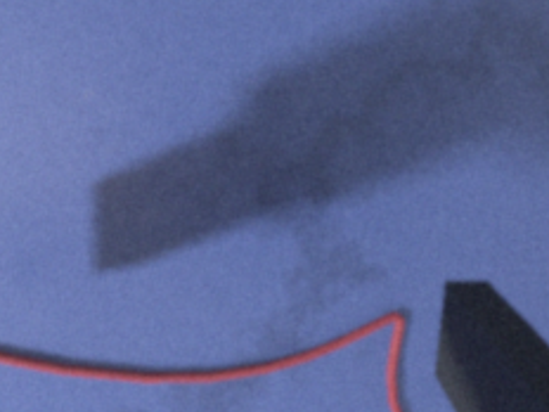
**Question:** What depth would a depth sensor at the camera report for the spot at x=521, y=192? A rough figure will do.
**Answer:** about 170 mm

**Question:** Distance of the spot at x=259, y=332 from camera < 290 mm?
**Answer:** yep

**Question:** How far away does the spot at x=379, y=311 sit from the point where this was shot? A rough figure will do.
**Answer:** about 168 mm

**Question:** What's the z-distance of the spot at x=367, y=22 from the camera? A rough figure will do.
**Answer:** about 143 mm

**Question:** So is the spot at x=53, y=93 further from the camera than 60 mm, would you say?
**Answer:** yep

**Question:** Tell me the distance between the camera and the spot at x=299, y=79. A rough figure will do.
**Answer:** about 142 mm

**Question:** How far back from the lens is the spot at x=171, y=252? A rough figure will do.
**Answer:** about 146 mm

**Question:** What's the 3D distance the spot at x=367, y=22 to the spot at x=259, y=332? A rough figure will do.
**Answer:** about 97 mm

